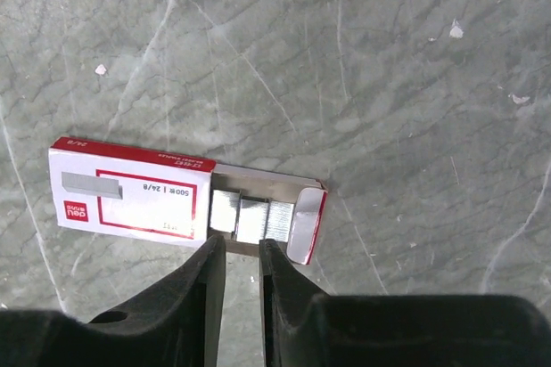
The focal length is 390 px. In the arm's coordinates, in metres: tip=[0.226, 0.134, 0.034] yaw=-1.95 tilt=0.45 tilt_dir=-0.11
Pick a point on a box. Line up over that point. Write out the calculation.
Box: pixel (164, 197)
Going straight down, the gripper lands at: (250, 220)
Gap right in the picture ≈ -0.035 m
Gap up in the picture ≈ 0.012 m
Picture right, in the arm's axes = (cos(yaw), sin(yaw)) = (cos(-1.95), sin(-1.95)) = (-0.370, -0.929)
Picture up, in the arm's axes = (-sin(yaw), cos(yaw)) = (0.929, -0.370)
Move = gap right × picture right + gap up × picture up = -0.035 × (-0.370, -0.929) + 0.012 × (0.929, -0.370) = (0.024, 0.028) m
New position = tip + move = (0.226, 0.134) + (0.024, 0.028) = (0.250, 0.162) m
Length of the move = √(0.024² + 0.028²) = 0.037 m
Lined up to begin with (within 0.02 m)? 0.037 ≥ 0.02, so no
